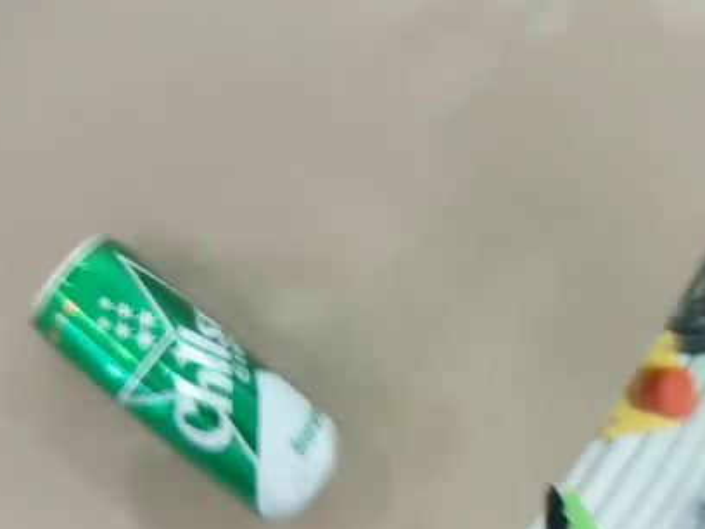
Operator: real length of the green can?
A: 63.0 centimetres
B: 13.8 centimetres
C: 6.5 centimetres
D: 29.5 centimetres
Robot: B
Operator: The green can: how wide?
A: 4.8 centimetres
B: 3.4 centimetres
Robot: A
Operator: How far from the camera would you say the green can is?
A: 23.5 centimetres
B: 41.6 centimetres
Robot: A
